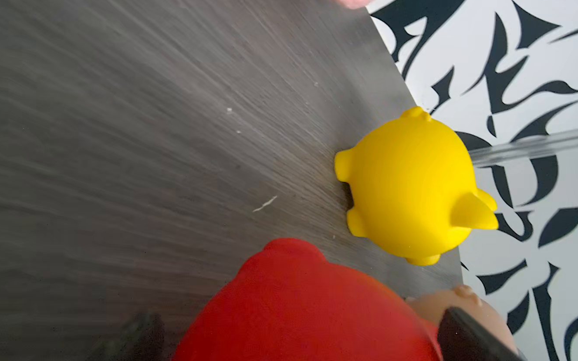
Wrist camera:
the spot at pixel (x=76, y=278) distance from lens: 0.099 metres
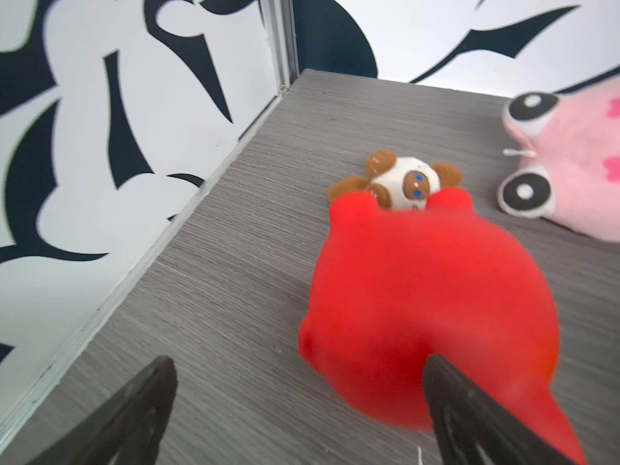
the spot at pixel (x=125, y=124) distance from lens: 0.248 metres
